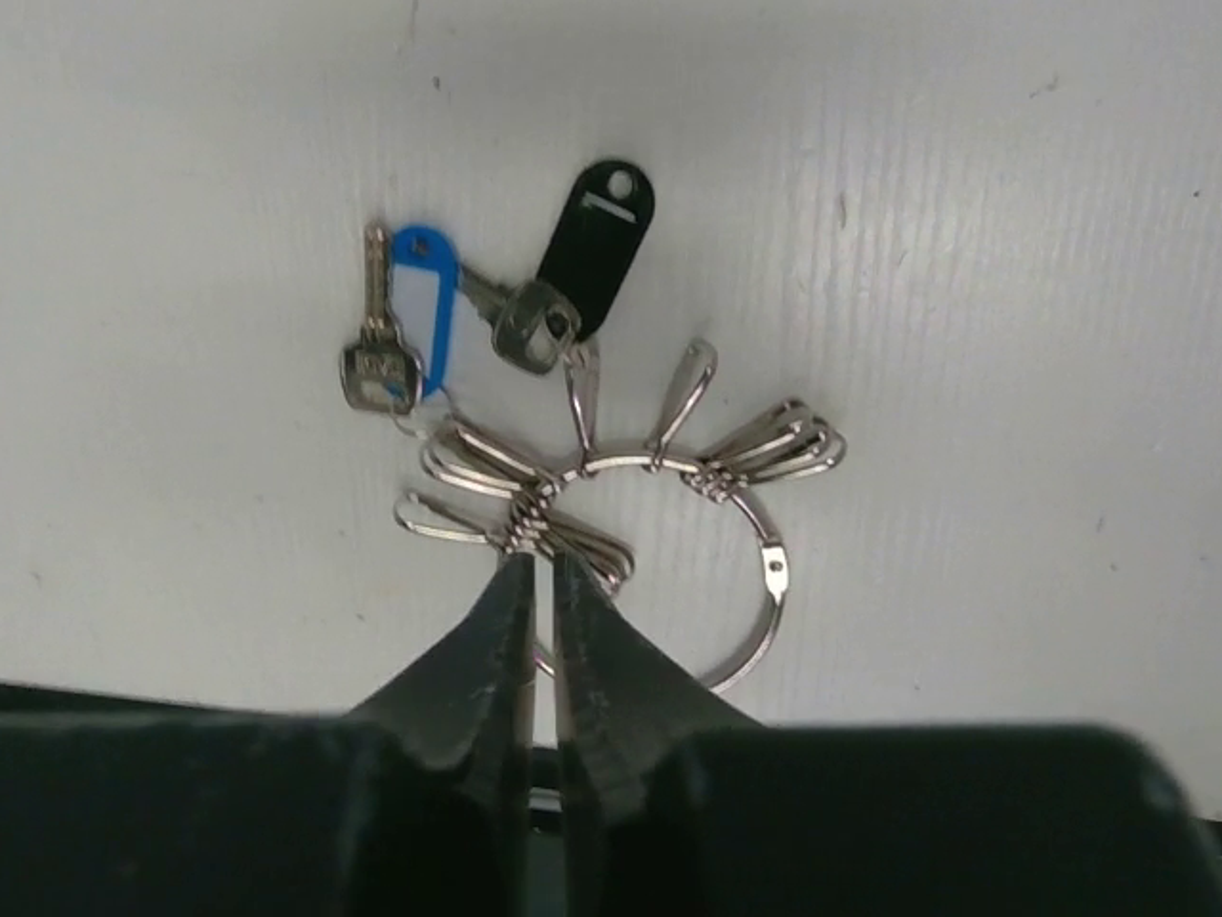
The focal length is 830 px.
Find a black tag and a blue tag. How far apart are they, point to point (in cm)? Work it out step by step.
Black tag: at (606, 211), depth ≈ 21.0 cm
Blue tag: at (421, 249), depth ≈ 22.3 cm
Offset in the image plane ≈ 5.0 cm
Depth offset = 22.3 - 21.0 = 1.3 cm
Distance = √(offset in the image plane² + depth offset²) = √(5.0² + 1.3²) = 5.2 cm
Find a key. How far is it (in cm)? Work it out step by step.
Location: (382, 373)
Opposite edges: (380, 226), (380, 411)
Size in pixels = 411 - 226 = 185 px
Real size ≈ 5.2 cm
Distance from the camera = focal length × real size / size in pixels = 830 × 5.2 / 185 = 23.3 cm
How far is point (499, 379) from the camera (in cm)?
23.2
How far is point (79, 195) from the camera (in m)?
0.236
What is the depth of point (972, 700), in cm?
23.9
